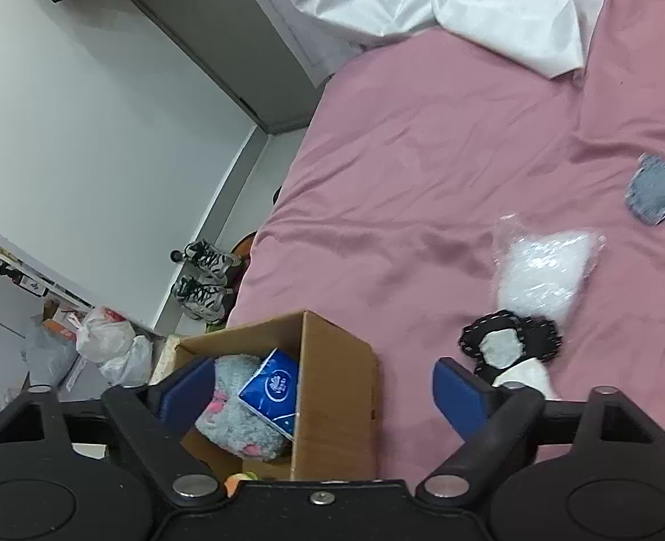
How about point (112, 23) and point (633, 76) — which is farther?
point (112, 23)

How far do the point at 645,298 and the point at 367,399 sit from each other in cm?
19.9

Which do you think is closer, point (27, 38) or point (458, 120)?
point (458, 120)

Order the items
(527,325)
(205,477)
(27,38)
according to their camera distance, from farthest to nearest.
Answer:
1. (27,38)
2. (527,325)
3. (205,477)

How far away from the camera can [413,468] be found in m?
0.27

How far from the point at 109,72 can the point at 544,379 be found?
1.40 m

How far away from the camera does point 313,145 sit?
535mm

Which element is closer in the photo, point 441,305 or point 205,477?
point 205,477

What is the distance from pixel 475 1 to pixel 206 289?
0.99 meters

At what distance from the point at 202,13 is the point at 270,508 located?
1.45 m

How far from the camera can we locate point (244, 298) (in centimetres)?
46.2

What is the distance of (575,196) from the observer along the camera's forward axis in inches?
11.19

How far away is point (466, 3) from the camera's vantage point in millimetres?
461

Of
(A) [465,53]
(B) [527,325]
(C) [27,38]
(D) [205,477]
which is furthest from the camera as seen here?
(C) [27,38]

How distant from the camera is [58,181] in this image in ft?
3.39

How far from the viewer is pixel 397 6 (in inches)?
20.89

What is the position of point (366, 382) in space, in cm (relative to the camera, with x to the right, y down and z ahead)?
(2.4, 7.8, 29.4)

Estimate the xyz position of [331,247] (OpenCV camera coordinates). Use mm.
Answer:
(-1, -22, 415)

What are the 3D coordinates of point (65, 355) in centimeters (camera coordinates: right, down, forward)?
(-118.3, 38.5, 161.3)

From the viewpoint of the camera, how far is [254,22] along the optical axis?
3.734 feet

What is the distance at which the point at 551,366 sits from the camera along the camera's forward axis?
241mm

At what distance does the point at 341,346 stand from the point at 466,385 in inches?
6.92

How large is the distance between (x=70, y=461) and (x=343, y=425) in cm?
22.1
